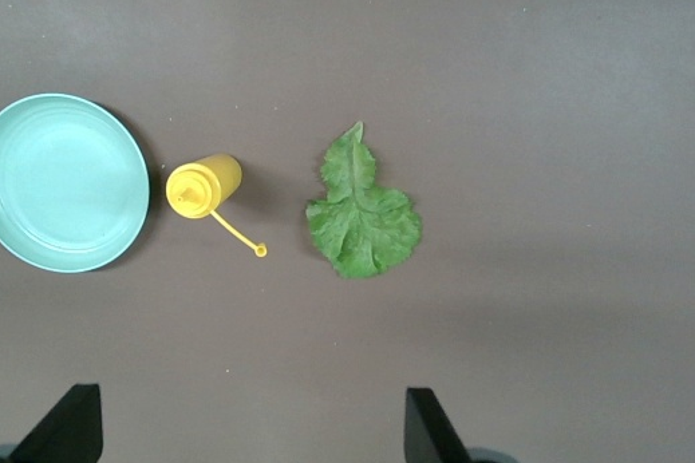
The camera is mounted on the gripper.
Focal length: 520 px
### If the arm carries something sideways from the leaf near (364,225) to the yellow squeeze bottle near (204,182), which direction does it move across the picture, right or left?
left

### Which way would a fan aimed from the leaf near (364,225) at the yellow squeeze bottle near (204,182) push the air, left or right as seen by the camera?
left

